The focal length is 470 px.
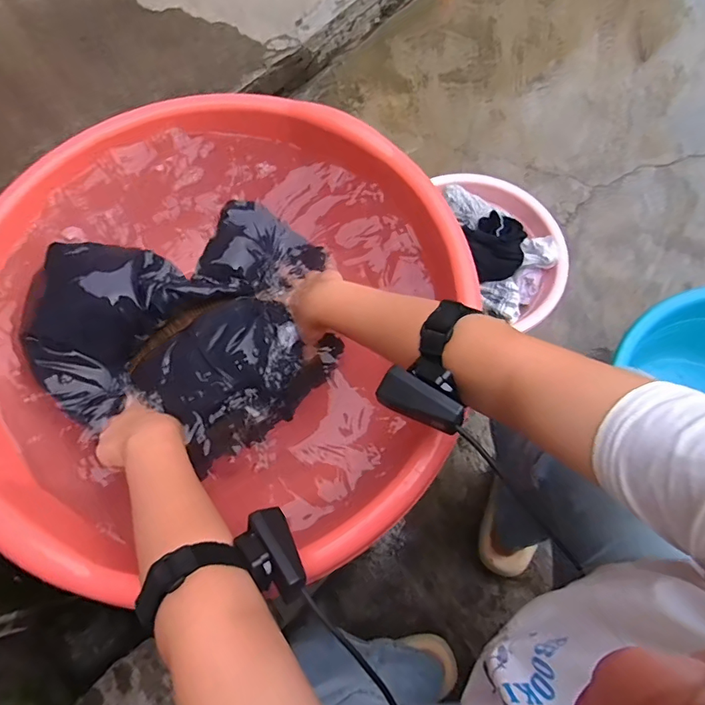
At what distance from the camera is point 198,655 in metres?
0.290

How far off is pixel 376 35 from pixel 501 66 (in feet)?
1.066

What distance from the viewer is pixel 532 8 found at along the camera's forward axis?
1.250 m

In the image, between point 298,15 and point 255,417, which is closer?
point 255,417

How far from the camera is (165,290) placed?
1.816 ft

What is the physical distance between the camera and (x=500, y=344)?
0.358 meters

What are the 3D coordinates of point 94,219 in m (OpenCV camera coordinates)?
(-0.310, -0.160, 0.566)

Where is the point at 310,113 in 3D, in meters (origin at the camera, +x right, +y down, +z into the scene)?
(-0.052, -0.291, 0.572)

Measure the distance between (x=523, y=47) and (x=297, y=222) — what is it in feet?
3.250

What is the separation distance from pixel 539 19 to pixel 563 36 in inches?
3.11

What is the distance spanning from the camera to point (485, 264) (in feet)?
2.717

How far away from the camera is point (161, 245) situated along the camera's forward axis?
573mm

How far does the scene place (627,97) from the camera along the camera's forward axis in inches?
45.47

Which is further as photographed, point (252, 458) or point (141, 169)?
point (141, 169)

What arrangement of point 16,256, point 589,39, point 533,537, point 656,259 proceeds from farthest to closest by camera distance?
point 589,39 > point 656,259 > point 533,537 > point 16,256

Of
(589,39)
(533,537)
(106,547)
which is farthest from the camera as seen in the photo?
(589,39)

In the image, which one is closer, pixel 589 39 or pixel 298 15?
pixel 298 15

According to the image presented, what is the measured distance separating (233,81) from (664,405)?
1060mm

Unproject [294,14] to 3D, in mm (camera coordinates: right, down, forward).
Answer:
(-132, -762, 1060)

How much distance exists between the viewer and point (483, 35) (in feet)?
4.003

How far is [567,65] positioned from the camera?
1214 mm

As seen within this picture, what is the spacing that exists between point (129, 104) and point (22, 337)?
27.12 inches

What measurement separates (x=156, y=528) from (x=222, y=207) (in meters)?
0.387
